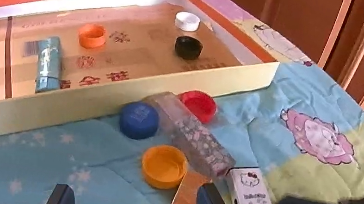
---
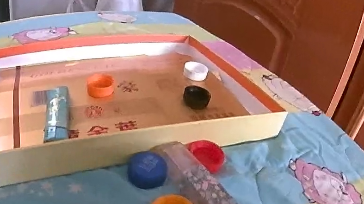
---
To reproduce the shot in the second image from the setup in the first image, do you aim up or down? up
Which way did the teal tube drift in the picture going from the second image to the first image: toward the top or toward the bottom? toward the top
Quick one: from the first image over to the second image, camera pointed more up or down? up
